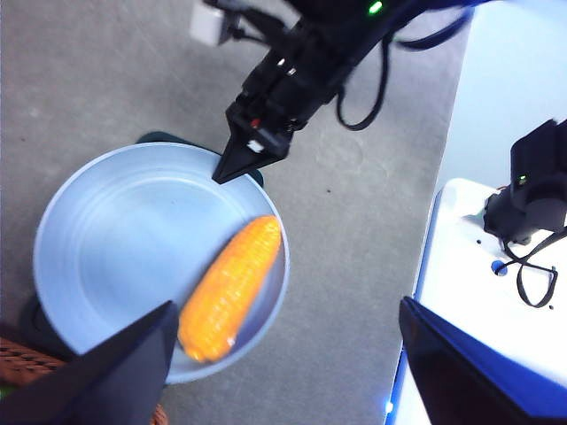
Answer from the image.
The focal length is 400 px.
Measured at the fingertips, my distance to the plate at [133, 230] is 286 mm.
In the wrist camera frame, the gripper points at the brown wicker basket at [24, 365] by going down.
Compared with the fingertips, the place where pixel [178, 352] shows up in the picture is lower.
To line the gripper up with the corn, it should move 64 mm to the left and 125 mm down.
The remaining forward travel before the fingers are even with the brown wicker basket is 158 mm.
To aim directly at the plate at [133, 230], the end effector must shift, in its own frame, down.
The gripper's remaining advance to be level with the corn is 178 mm.
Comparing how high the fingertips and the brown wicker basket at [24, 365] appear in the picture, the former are higher.
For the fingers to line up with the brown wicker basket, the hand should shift 217 mm to the left.
